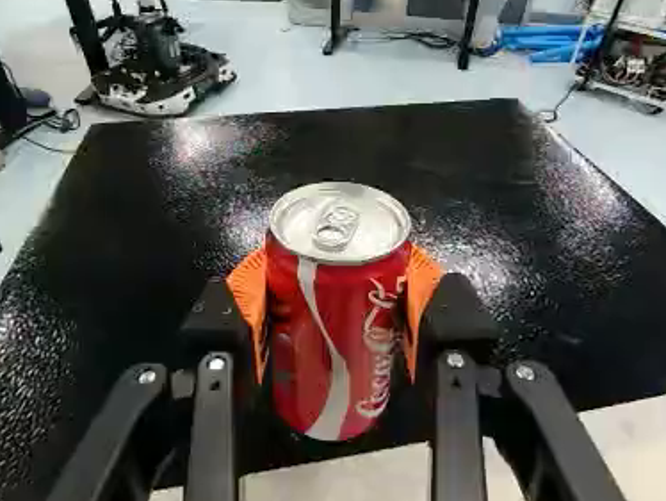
Prompt: Width of the red can located at (341, 232) please.
Response: 48 mm wide.

Prompt: I'm curious how long the red can located at (341, 232) is.
Response: 112 mm or so.

